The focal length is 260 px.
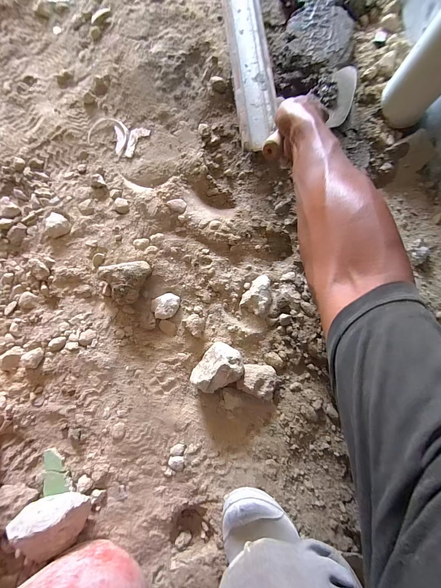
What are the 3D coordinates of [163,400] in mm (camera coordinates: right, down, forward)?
(-108, 201, 492)

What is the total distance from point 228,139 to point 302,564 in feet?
2.179

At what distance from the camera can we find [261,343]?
0.514 metres

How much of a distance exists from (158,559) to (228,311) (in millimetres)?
461

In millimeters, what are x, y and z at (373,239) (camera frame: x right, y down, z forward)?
(131, -47, 224)

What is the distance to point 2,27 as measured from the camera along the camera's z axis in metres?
0.679

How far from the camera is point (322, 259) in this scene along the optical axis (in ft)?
0.826

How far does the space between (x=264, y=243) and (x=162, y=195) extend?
233 millimetres

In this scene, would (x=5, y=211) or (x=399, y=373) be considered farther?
(x=5, y=211)

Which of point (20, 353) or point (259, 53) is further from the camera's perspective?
point (259, 53)

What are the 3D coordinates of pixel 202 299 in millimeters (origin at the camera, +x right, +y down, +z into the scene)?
(-36, 12, 524)

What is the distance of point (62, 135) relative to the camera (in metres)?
0.588

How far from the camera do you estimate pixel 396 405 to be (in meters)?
0.153

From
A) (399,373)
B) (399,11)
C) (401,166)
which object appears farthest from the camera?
(399,11)

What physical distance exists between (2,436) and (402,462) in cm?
64.9

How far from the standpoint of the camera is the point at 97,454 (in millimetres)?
485

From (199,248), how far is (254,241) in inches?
4.57

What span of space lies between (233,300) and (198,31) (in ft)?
2.094

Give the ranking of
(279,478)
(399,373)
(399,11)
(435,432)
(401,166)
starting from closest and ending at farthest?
(435,432)
(399,373)
(279,478)
(401,166)
(399,11)

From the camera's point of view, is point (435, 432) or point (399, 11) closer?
point (435, 432)

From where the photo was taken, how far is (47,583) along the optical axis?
0.355m

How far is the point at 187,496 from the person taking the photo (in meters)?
0.470

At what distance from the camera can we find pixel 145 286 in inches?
20.63
